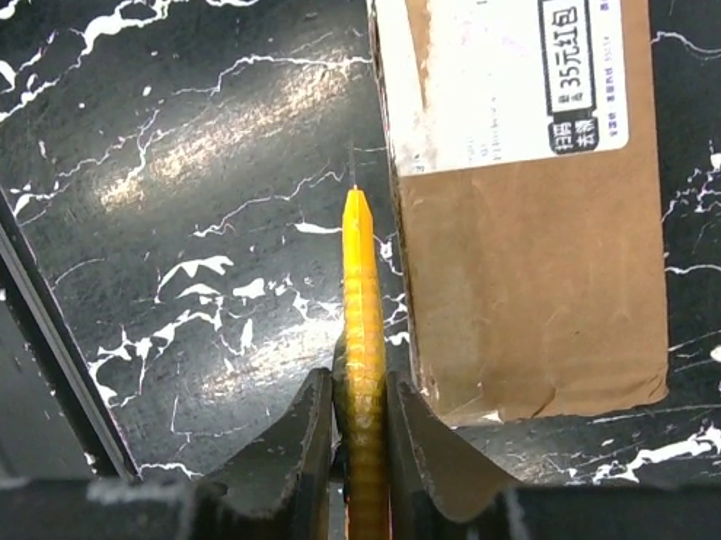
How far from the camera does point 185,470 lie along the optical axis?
0.260 metres

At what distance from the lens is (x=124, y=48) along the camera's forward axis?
0.243 metres

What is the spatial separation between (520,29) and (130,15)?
0.168 metres

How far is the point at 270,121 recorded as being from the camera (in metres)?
0.239

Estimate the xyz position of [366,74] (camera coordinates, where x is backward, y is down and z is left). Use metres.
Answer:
(-0.232, -0.077, -0.002)

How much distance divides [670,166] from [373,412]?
0.549 feet

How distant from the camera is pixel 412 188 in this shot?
0.162 m

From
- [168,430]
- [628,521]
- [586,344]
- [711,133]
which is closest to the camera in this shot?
[628,521]

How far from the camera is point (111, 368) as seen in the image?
0.259 metres

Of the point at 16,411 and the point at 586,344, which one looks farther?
the point at 16,411

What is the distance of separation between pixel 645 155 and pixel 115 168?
20.6 centimetres

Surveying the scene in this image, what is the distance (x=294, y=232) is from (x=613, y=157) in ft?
0.428

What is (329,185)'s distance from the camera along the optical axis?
0.781 ft

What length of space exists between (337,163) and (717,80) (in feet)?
0.486

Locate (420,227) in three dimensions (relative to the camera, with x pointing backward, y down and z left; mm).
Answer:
(-163, -12, -17)

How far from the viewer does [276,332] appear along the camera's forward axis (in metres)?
0.248

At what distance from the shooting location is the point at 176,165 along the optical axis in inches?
9.66

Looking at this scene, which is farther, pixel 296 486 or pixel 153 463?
pixel 153 463

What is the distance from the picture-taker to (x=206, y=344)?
0.252 metres

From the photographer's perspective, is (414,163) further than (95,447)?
No

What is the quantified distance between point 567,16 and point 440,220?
0.062 meters

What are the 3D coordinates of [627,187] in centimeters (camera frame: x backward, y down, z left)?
(-15.5, -2.2, -7.2)

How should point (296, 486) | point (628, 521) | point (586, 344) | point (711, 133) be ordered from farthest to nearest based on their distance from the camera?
point (711, 133) → point (586, 344) → point (296, 486) → point (628, 521)
